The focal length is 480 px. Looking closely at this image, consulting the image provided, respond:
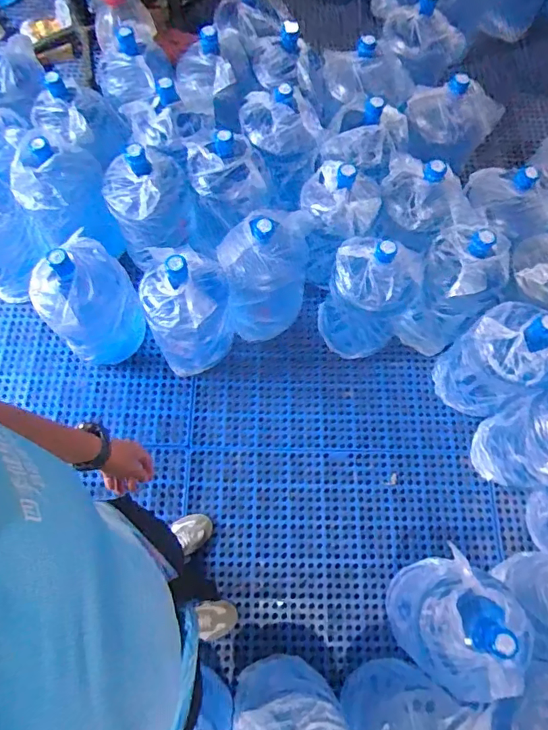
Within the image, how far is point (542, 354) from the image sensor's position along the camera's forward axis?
129.1 cm

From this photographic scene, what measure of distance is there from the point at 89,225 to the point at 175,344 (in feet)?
1.66

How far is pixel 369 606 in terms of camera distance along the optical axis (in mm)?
1466

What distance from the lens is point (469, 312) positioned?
1.49 metres

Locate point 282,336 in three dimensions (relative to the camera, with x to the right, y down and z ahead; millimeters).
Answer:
(30, -102, 1720)

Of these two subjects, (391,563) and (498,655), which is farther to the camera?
(391,563)

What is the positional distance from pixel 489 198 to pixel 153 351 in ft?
3.99

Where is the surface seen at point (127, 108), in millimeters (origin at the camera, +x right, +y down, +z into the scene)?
(-496, -870, 1639)

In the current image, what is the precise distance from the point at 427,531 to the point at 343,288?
2.688 feet

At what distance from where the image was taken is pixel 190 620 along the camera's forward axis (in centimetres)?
57.6

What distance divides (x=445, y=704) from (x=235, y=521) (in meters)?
0.75

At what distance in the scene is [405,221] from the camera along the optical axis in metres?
1.52

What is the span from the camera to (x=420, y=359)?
5.620 feet

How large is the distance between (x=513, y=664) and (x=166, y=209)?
5.094 feet

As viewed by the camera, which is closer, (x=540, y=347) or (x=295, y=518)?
(x=540, y=347)

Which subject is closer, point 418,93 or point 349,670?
point 349,670

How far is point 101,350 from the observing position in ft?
5.58

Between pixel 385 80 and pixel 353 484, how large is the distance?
4.538ft

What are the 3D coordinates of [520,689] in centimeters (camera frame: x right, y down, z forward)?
(52.3, 68.7, 102.3)

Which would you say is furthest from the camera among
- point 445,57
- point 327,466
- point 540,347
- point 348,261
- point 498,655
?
point 445,57

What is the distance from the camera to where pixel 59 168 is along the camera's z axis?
152.3 cm

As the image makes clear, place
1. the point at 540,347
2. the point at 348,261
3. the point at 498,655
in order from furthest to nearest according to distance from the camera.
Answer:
the point at 348,261
the point at 540,347
the point at 498,655

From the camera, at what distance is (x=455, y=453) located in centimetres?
162.4
